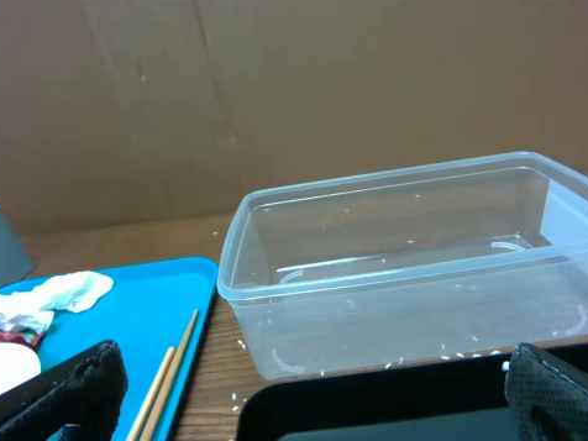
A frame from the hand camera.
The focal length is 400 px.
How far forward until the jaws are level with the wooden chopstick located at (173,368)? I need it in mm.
Around 186 mm.

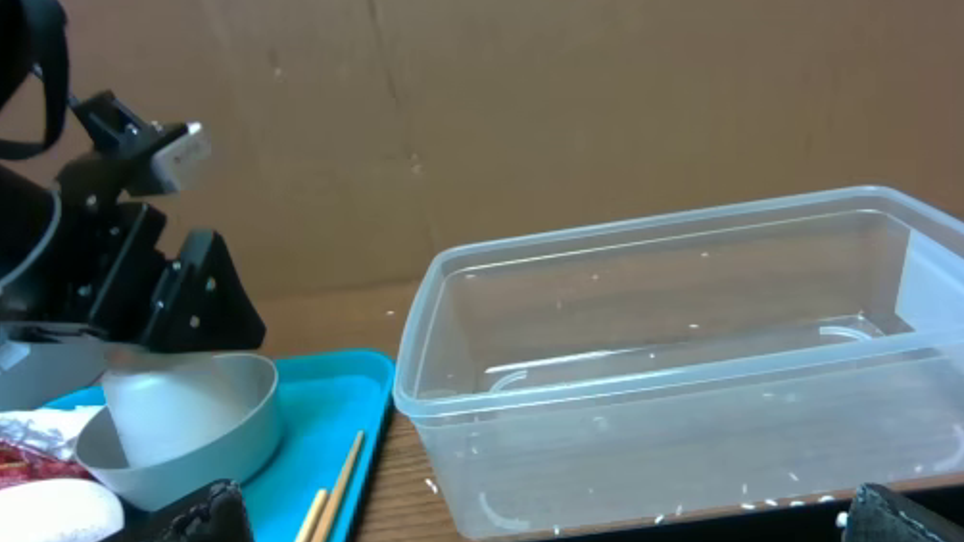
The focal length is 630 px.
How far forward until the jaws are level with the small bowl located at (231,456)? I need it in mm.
Around 224 mm.

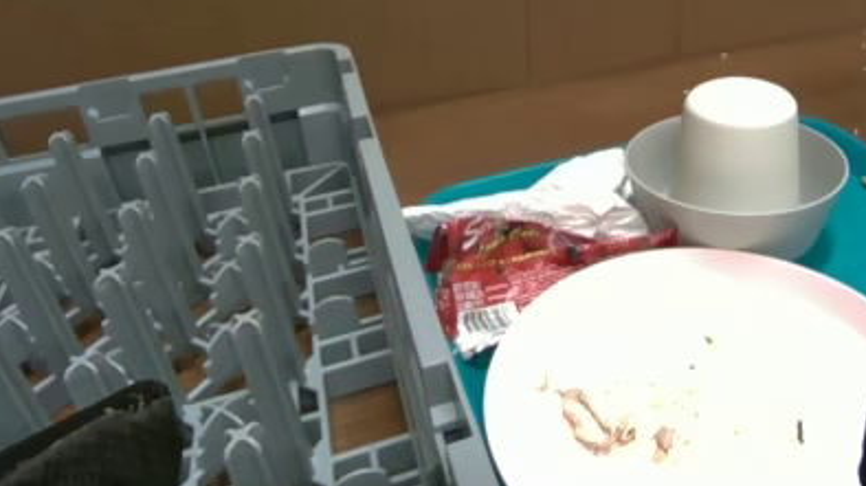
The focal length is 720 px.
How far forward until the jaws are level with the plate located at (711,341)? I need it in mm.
Around 187 mm.

